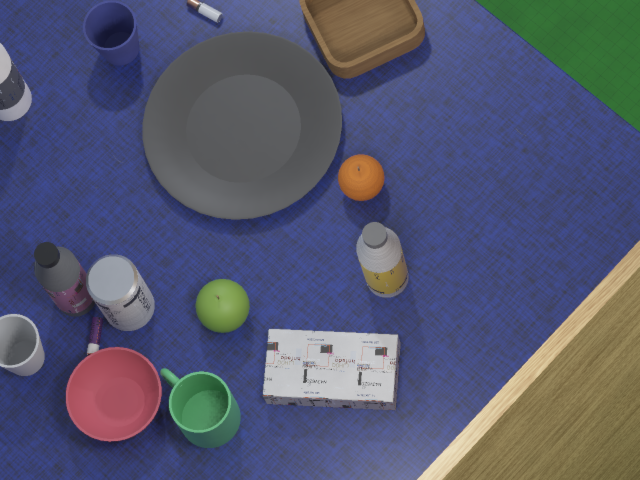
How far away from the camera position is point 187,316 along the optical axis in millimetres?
3087

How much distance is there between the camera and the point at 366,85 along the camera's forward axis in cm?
316.1

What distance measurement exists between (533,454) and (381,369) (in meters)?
0.228

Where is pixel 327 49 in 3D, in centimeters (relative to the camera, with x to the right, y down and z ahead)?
(1.0, -24.9, 314.5)

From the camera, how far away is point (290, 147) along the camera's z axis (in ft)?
10.306

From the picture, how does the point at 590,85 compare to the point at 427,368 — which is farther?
the point at 590,85

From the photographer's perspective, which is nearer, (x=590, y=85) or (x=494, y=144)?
(x=494, y=144)

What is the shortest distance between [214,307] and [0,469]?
343 mm

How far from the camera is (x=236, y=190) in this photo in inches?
123.10

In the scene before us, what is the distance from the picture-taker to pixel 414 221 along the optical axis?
10.146ft

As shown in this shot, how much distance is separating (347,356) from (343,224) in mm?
194

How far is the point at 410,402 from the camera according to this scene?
9.893ft

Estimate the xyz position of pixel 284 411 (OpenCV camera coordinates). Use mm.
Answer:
(-45, 216, 3031)

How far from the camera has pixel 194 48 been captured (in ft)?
10.459

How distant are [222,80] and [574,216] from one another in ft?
1.646

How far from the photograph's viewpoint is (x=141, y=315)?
3053 mm

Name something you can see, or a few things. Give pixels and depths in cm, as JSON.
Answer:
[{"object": "mug", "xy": [203, 408], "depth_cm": 304.0}, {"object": "can", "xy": [120, 292], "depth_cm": 297.8}]

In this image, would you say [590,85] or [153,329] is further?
[590,85]
